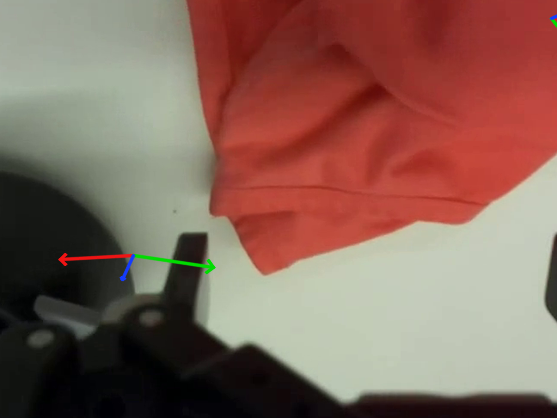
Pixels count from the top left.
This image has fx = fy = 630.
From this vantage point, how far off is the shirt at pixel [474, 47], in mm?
Estimated at 208 millimetres.
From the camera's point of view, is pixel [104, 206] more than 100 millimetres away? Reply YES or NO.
YES
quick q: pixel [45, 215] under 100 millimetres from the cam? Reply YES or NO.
NO
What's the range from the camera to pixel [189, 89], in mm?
Pixel [189, 89] sits about 233 millimetres away.
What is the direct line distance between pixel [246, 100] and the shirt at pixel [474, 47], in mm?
Approximately 77 millimetres.
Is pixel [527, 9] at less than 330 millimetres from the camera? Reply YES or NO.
YES
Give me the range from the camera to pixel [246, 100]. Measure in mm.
It's 212 millimetres away.
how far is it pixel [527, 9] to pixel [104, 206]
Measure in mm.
172 millimetres or so.
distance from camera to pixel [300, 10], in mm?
Estimated at 212 millimetres.
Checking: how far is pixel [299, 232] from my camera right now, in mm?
The depth is 241 millimetres.
